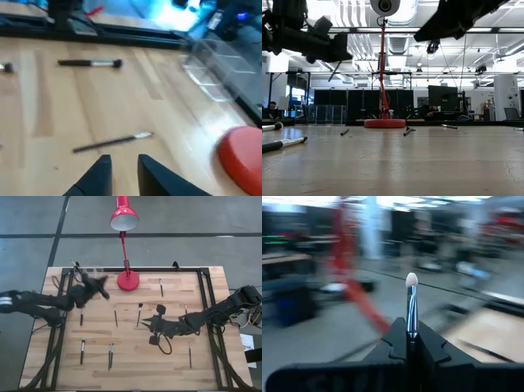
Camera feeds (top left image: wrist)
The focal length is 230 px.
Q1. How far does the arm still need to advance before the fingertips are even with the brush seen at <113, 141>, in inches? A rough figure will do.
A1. Approx. 9 inches.

